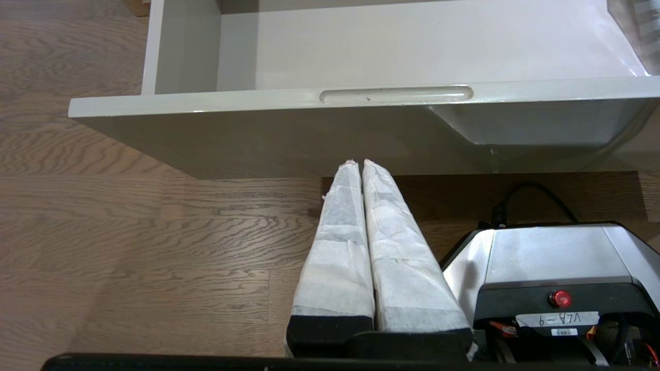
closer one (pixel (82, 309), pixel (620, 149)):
Pixel (620, 149).
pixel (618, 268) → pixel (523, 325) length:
19 cm.
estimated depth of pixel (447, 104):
27 cm.
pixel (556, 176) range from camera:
83 cm.
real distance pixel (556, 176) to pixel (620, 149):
53 cm.
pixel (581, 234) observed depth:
57 cm.
